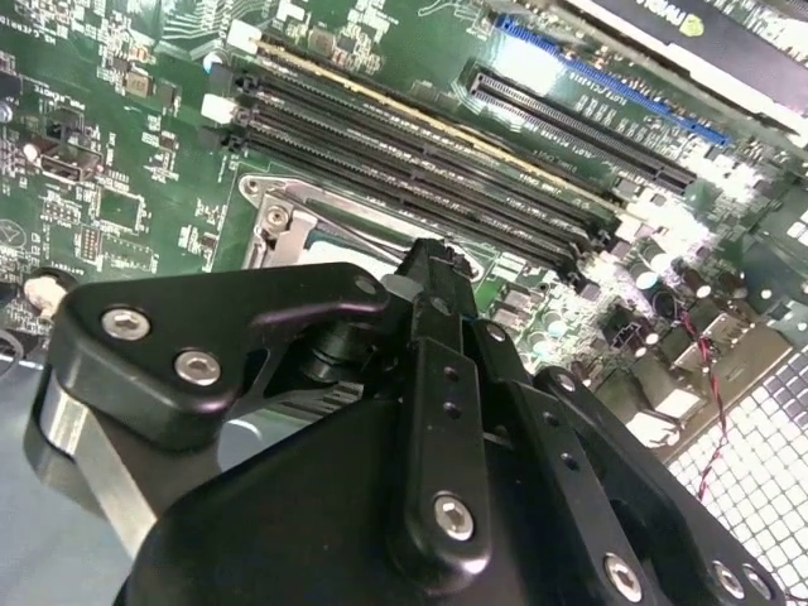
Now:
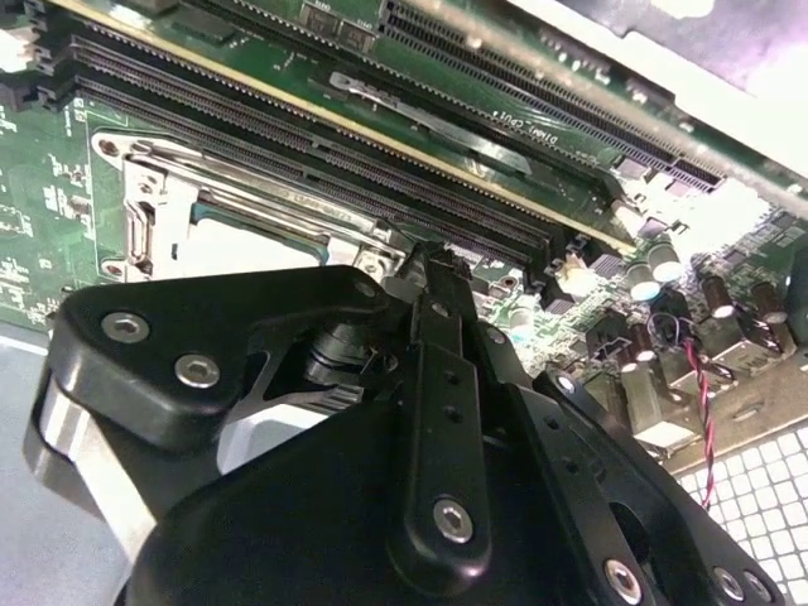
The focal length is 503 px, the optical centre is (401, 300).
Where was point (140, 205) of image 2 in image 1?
[264, 235]
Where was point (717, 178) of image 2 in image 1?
[685, 184]
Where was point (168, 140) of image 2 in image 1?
[299, 180]
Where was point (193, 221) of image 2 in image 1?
[306, 246]
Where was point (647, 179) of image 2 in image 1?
[637, 195]
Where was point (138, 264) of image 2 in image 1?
hidden
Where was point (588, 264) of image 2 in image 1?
[609, 251]
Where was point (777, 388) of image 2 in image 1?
[752, 352]
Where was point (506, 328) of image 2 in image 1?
[541, 331]
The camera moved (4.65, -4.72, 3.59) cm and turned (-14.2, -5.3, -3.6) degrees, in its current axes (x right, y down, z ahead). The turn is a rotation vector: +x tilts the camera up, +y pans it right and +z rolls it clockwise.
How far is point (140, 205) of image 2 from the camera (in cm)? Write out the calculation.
Match in image 1: (264, 235)
Lens distortion: small
Without the rotation = (264, 235) rotated by (14.2, 5.3, 3.6) degrees = (314, 96)
Shift in x = 314 − 140 = 174 px
Pixels from centre = 314 − 401 = -87 px
Depth = (focal length × move right − pixels from centre × move ahead) ÷ shift = (503 × 4.65 − (-87) × 3.59) ÷ 174 = (2338.95 − (-312.33)) ÷ 174 = 2651.28 ÷ 174 = 15.2 cm
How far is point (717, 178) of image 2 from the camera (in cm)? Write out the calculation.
Match in image 1: (685, 184)
Lens distortion: small
Without the rotation = (685, 184) rotated by (14.2, 5.3, 3.6) degrees = (794, 53)
Shift in y = 53 − 178 = -125 px
Pixels from centre = 53 − 300 = -247 px
Depth = (focal length × move down − pixels from centre × move ahead) ÷ shift = (503 × (-4.72) − (-247) × 3.59) ÷ (-125) = (-2374.16 − (-886.73)) ÷ (-125) = -1487.43 ÷ (-125) = 11.9 cm
